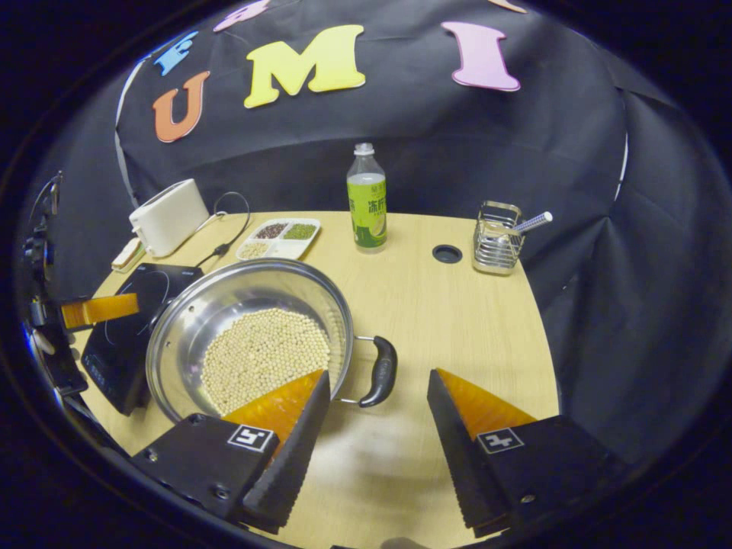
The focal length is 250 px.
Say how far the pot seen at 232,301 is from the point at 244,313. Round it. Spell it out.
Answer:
Three centimetres.
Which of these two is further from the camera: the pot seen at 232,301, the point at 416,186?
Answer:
The point at 416,186.
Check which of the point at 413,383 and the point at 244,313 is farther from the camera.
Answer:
The point at 244,313.
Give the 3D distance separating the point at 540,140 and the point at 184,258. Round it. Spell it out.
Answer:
Ninety-seven centimetres.
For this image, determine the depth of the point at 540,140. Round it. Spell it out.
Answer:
Forty-two centimetres.
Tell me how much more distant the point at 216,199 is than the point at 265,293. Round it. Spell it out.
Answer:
Thirty-eight centimetres.
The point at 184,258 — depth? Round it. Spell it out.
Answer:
Fifty centimetres.
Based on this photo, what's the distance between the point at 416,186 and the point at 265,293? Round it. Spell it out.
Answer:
Fifty centimetres.
